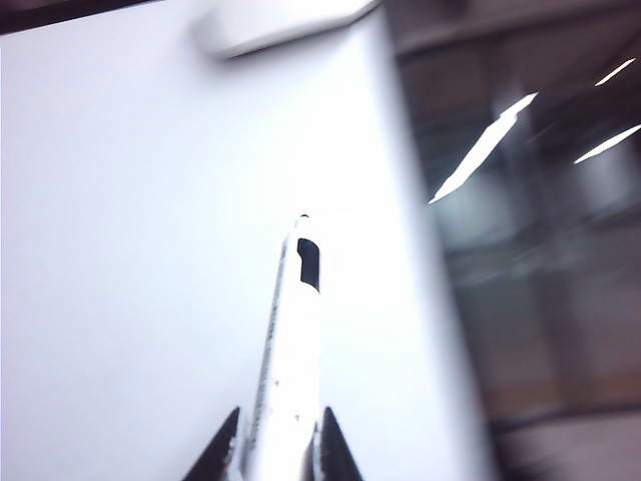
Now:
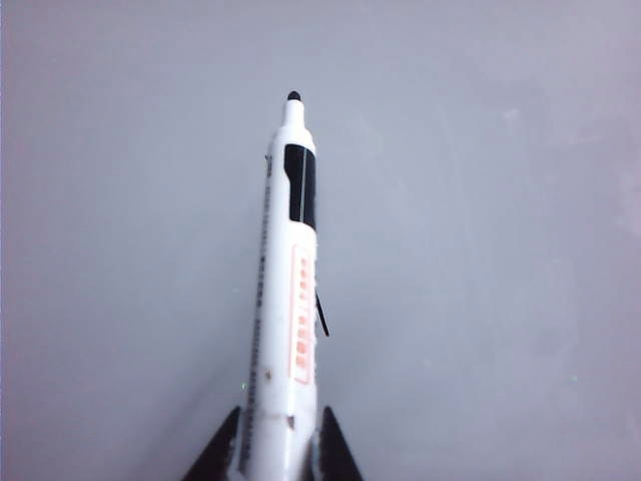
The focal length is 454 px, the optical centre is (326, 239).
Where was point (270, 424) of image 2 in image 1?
moved
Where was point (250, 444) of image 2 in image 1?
on the gripper
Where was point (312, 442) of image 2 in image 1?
on the gripper
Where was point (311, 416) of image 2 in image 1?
on the gripper
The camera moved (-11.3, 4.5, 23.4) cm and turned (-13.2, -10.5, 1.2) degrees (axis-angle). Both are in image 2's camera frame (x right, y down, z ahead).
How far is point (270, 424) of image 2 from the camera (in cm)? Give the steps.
Match in image 1: it moved, so can't triangulate
Depth ≈ 8.6 cm
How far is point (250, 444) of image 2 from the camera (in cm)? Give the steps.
Match in image 1: it moves with the camera, so can't triangulate
Depth ≈ 8.6 cm
